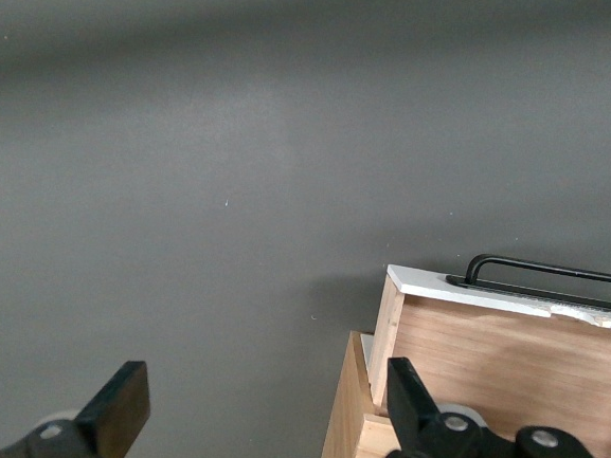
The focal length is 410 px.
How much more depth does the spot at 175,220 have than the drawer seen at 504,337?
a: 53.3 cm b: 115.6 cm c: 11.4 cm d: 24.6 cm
c: 11.4 cm
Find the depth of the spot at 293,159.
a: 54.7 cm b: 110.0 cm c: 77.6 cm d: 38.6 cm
a: 54.7 cm
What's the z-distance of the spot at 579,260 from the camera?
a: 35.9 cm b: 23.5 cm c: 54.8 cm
c: 54.8 cm
